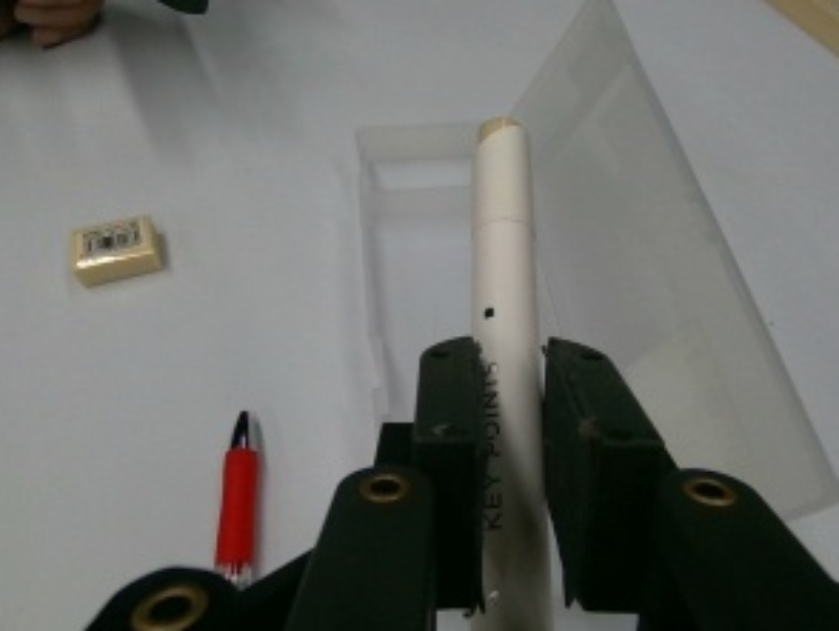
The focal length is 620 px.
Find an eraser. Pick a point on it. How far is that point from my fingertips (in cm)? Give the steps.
Where the fingertips would meet: pixel (496, 378), depth ≈ 11.2 cm
Eraser: pixel (112, 249), depth ≈ 25.5 cm
Ahead = object depth - fingertip depth = 25.5 - 11.2 = 14.3 cm
Right of the fingertips ≈ -14.7 cm
Down from the fingertips ≈ -4.5 cm
Total distance = sqrt(ahead^2 + right^2 + down^2) = sqrt(14.3^2 + (-14.7)^2 + (-4.5)^2) = 21.0 cm
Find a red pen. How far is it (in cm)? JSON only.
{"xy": [241, 478], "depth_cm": 21.0}
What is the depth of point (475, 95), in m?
0.338
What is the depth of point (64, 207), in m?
0.283
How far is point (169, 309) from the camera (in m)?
0.255
